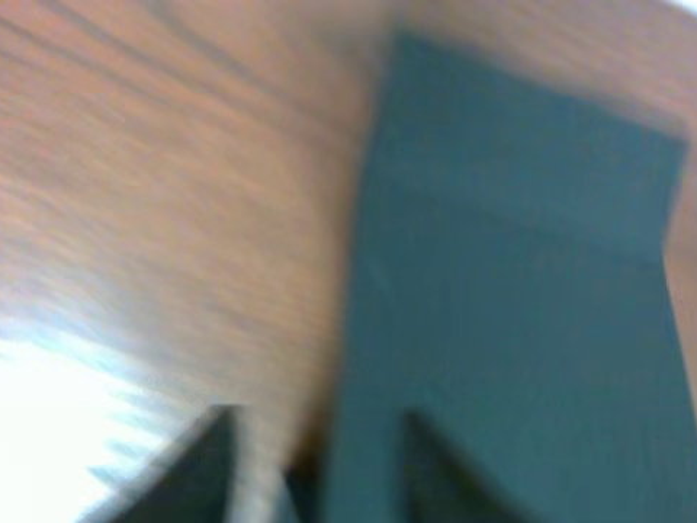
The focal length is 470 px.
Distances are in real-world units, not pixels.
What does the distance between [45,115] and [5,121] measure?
1.7 centimetres

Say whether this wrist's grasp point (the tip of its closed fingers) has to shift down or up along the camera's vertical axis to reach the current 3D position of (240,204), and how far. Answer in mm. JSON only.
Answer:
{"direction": "up", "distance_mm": 62}

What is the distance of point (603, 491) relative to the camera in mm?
227

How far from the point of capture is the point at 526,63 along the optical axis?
27.5 cm

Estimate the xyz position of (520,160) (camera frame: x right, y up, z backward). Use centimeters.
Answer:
(9.7, 5.8, -27.5)

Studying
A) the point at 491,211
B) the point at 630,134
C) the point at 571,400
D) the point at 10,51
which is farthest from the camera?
the point at 630,134

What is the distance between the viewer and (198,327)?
0.750ft

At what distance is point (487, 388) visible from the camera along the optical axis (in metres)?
0.23

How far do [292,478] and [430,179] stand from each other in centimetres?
17.6

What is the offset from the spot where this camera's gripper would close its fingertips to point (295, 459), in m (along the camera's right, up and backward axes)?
(-0.020, -0.071, -0.151)

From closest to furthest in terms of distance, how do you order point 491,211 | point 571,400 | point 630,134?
point 571,400 → point 491,211 → point 630,134

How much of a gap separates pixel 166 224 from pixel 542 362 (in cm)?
19.9

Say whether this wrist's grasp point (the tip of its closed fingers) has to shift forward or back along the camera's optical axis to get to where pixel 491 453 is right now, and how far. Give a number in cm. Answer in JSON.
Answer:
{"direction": "forward", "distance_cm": 12.0}

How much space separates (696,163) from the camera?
313 mm

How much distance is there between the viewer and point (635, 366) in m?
0.27

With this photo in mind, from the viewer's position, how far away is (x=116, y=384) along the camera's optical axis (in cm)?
21.9

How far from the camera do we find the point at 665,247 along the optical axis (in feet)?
1.02

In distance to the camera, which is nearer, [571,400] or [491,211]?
[571,400]

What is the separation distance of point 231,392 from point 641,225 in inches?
10.40

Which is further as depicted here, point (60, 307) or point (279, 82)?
point (279, 82)

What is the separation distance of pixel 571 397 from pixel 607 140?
6.14 inches

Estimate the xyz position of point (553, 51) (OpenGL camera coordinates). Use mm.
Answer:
(118, 121, -280)

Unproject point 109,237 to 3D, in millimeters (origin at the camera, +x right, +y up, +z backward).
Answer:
(-113, 11, -215)

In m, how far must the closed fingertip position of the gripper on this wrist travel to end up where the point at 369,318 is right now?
0.13

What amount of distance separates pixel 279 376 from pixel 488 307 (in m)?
0.11

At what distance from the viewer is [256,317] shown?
0.776 ft

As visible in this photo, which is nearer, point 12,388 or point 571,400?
point 12,388
